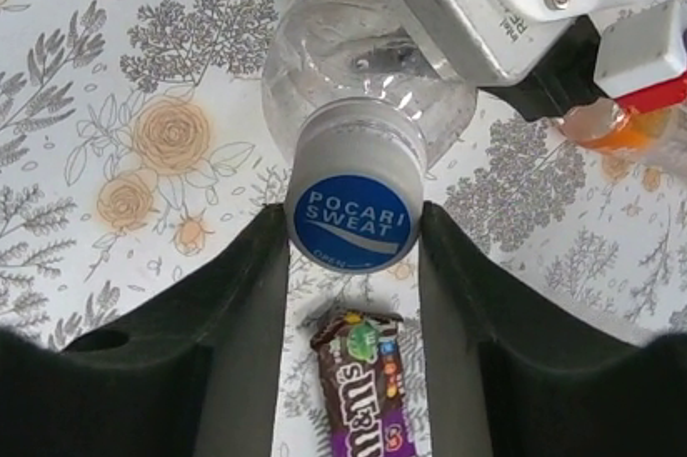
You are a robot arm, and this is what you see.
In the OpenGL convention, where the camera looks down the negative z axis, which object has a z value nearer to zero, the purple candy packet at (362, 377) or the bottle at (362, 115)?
the bottle
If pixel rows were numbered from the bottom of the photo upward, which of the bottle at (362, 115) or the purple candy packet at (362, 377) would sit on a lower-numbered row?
the purple candy packet
